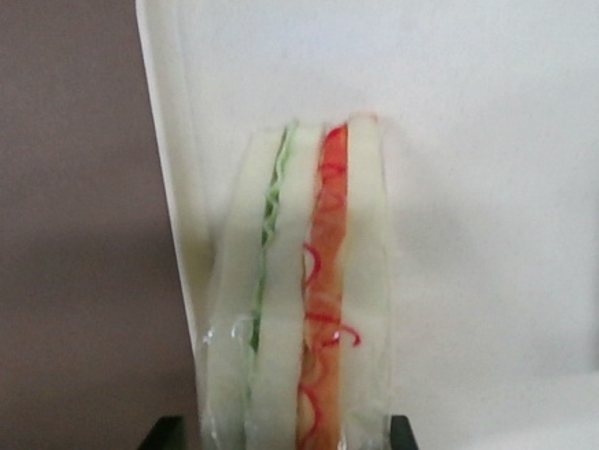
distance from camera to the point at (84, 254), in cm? 22.7 centimetres
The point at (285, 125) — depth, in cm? 20.3 centimetres
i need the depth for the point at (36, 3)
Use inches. 8.3 inches
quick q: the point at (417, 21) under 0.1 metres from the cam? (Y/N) N
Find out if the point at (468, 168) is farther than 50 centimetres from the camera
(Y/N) N
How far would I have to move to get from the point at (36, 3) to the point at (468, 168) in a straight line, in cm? 17.0 centimetres
